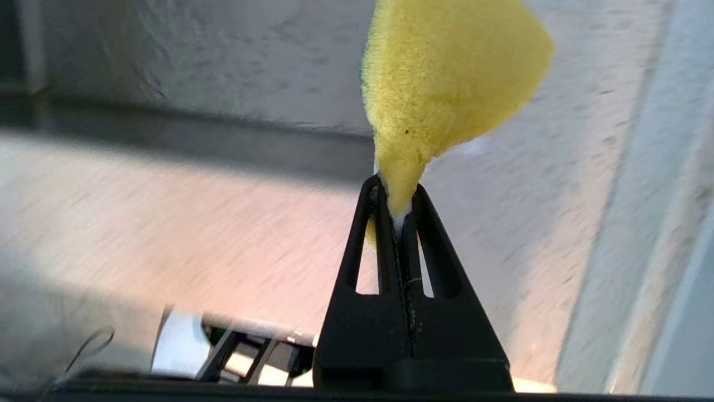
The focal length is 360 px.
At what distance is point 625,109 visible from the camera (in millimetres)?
178

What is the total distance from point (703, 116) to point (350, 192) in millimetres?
168

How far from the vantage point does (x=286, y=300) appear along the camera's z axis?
0.757 ft

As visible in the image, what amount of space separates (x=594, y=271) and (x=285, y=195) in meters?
0.179

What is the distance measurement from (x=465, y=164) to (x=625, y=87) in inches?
3.41

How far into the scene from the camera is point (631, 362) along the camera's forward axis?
18.2 cm

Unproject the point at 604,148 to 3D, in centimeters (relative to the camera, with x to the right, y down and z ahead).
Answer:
(13.0, -2.8, 18.4)

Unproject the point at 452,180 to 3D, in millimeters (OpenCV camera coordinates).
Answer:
(54, -12, 200)

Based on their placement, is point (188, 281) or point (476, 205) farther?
point (188, 281)

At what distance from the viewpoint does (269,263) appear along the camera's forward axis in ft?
0.745

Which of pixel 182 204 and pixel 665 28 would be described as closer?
pixel 665 28

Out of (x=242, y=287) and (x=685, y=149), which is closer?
(x=685, y=149)

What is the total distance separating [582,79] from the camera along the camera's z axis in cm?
17.9

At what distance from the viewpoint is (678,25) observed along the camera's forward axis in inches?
6.30

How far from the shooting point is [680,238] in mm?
170

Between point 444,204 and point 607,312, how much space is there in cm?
10.3

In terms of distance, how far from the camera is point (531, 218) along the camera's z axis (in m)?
0.197
